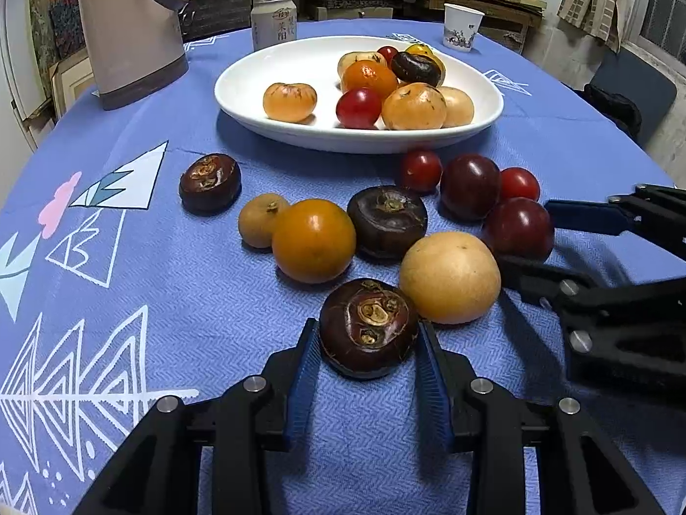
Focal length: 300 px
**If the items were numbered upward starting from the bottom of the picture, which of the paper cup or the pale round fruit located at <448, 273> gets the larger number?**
The paper cup.

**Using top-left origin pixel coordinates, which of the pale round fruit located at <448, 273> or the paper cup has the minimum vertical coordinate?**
The paper cup.

